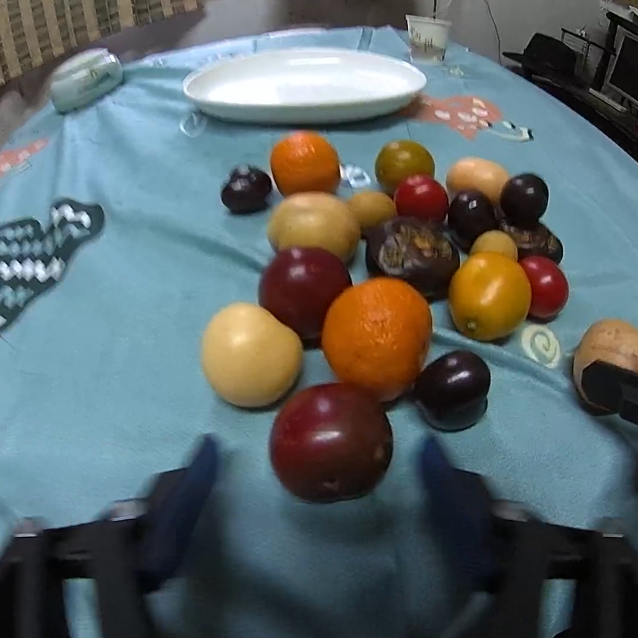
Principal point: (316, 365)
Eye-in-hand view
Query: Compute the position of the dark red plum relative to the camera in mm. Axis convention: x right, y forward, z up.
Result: 4, 100, -27
